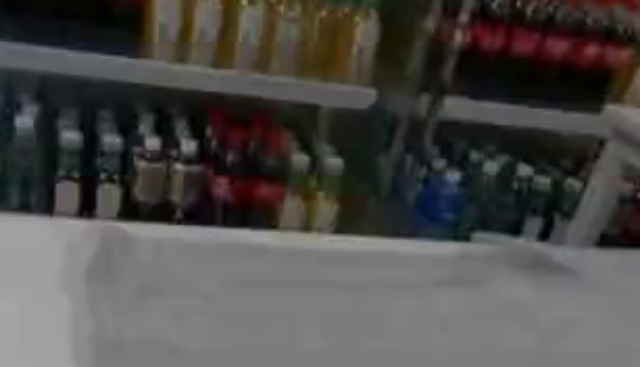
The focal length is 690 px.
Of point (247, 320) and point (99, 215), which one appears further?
point (99, 215)

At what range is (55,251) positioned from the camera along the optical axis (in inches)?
16.60

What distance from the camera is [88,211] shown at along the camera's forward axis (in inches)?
48.87

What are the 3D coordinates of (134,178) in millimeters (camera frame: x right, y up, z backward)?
(-341, 10, -1238)

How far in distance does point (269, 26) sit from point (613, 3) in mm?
704

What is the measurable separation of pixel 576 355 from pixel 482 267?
0.11m

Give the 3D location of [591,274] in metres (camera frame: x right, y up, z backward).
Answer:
(0.215, -0.075, -0.577)

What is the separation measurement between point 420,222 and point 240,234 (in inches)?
40.22

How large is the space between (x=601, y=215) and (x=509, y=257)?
875mm

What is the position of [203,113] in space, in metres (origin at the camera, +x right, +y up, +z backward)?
(-0.239, 0.139, -1.399)

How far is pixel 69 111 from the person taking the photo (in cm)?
127.6

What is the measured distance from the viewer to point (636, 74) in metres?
1.51

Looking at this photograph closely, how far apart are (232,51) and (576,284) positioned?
822mm

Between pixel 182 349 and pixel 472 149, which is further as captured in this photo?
pixel 472 149

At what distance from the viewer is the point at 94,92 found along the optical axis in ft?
4.48

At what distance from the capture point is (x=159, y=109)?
1.40m

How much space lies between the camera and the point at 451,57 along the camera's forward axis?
1.21m

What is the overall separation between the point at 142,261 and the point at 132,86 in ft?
3.31

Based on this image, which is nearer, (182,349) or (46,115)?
(182,349)

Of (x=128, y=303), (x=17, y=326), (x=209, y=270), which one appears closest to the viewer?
(x=17, y=326)

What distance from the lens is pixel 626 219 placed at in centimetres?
164.7

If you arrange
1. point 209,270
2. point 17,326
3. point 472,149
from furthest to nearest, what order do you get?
1. point 472,149
2. point 209,270
3. point 17,326

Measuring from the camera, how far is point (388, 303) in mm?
460
